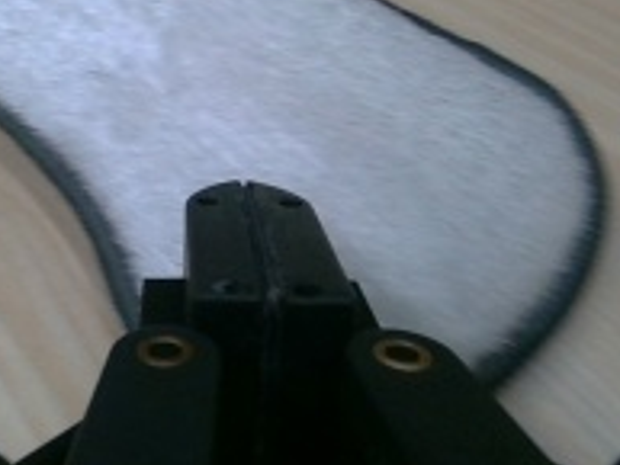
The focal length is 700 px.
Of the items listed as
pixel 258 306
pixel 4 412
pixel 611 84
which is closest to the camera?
pixel 258 306

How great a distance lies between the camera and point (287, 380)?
0.079m

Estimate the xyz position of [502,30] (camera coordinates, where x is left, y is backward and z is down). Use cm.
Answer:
(-4.5, -17.6, -4.9)

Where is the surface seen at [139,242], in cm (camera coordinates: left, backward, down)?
(3.5, -14.1, 0.2)

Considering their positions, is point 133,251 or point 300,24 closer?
point 133,251

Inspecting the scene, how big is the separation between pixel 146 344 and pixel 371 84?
11.0cm

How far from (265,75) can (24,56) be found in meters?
0.063

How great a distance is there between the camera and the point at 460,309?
0.471 feet

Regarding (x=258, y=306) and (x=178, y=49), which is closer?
(x=258, y=306)

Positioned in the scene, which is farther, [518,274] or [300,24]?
[300,24]

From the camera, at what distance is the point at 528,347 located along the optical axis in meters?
0.141

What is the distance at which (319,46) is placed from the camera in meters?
0.171

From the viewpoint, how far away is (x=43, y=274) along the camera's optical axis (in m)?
0.146

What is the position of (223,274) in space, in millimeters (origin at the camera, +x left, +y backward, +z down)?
(10, -82, 5)

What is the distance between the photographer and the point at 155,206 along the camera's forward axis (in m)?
0.147

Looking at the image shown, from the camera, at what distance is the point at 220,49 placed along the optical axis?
0.556ft

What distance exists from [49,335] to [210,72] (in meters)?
0.073

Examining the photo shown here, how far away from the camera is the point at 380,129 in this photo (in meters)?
0.159

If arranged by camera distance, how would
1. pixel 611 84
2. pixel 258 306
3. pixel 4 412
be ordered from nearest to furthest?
pixel 258 306, pixel 4 412, pixel 611 84

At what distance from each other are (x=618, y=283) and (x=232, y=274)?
94 millimetres

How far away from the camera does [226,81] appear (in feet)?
0.543

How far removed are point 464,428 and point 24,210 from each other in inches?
4.79

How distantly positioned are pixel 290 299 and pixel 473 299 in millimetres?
75
